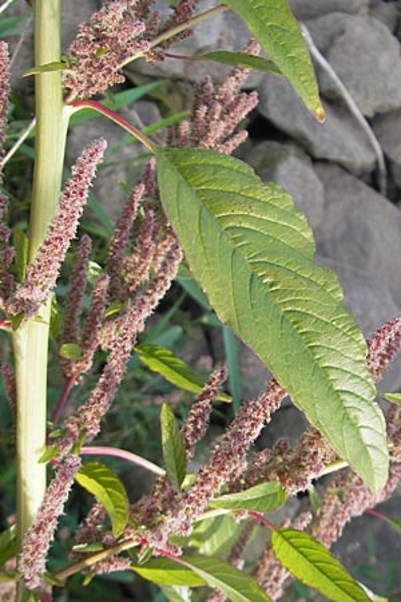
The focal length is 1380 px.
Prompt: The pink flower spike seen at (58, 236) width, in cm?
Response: 0.9 centimeters

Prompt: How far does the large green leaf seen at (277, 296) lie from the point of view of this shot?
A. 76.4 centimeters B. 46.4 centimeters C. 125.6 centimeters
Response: B

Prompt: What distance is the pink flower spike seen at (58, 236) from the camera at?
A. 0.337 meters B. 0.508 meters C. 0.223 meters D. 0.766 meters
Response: B

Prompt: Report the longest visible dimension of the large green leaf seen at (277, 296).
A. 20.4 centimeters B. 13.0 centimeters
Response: B

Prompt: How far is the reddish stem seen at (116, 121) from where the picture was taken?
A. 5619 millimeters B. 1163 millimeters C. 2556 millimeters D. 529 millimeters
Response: D

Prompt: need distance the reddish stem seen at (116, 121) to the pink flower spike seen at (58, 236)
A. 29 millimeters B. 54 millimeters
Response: B

